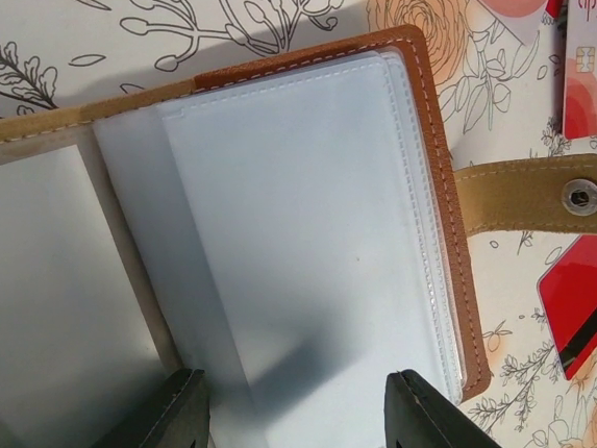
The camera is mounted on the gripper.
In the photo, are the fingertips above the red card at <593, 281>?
No
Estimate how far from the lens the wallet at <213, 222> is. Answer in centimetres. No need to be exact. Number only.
8
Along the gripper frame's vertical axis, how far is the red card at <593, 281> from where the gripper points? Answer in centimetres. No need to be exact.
down 3
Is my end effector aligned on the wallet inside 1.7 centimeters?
No
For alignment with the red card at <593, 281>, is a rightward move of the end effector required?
Yes
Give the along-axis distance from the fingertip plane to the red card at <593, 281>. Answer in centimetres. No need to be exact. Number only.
9
